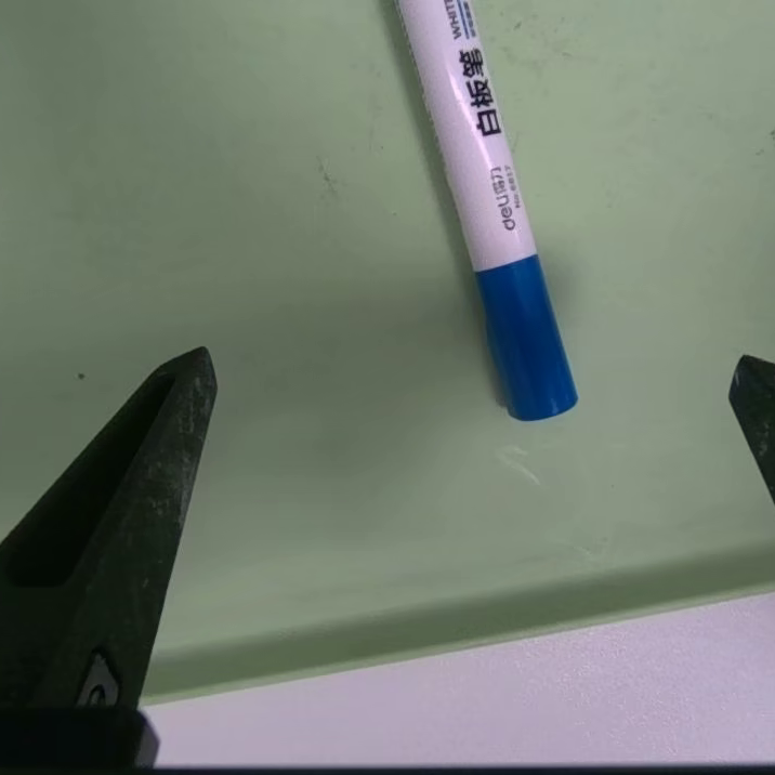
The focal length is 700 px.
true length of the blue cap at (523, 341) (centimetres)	4
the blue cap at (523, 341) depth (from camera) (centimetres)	17
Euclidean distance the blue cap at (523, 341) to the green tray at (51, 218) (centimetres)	12
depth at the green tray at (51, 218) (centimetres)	17
